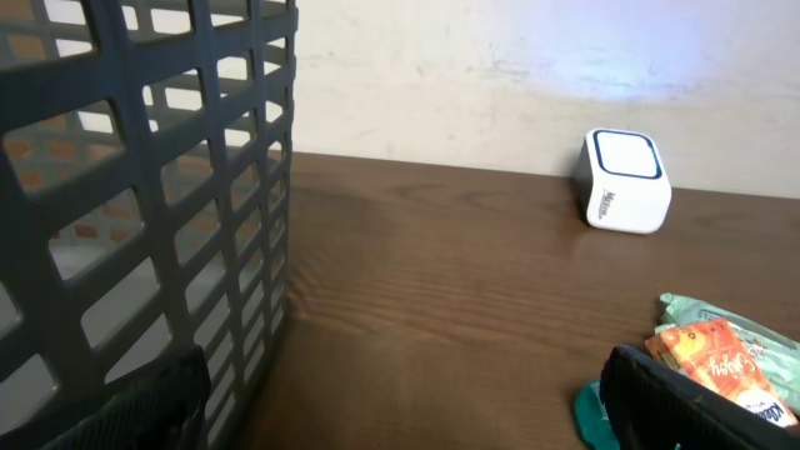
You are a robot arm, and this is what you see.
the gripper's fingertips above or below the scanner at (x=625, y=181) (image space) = below
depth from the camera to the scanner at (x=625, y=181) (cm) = 44.5
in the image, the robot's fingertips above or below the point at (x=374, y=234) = below
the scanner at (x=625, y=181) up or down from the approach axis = down
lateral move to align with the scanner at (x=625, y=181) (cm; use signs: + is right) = 24.5
